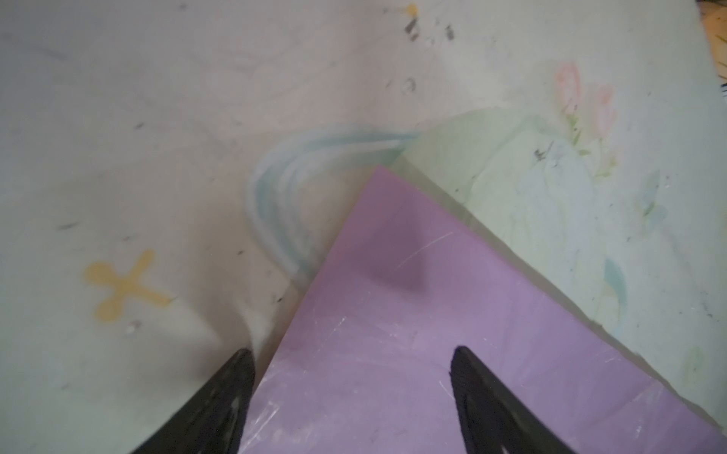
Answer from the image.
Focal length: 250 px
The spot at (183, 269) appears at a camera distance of 9 centimeters.
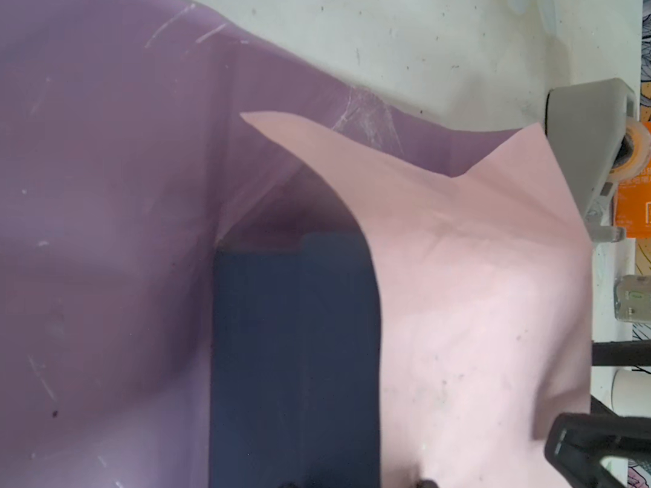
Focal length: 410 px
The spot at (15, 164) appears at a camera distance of 11 centimeters.
